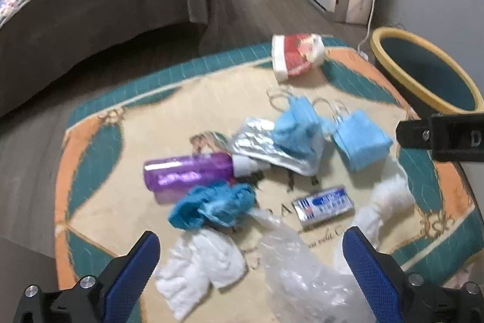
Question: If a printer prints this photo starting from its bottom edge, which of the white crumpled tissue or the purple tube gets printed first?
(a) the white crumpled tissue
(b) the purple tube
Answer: a

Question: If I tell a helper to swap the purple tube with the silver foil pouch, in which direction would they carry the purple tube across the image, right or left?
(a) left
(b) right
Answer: b

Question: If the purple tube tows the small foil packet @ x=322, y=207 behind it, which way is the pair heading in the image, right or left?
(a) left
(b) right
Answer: a

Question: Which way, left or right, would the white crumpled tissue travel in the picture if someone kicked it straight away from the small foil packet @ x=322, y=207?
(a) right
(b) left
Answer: b

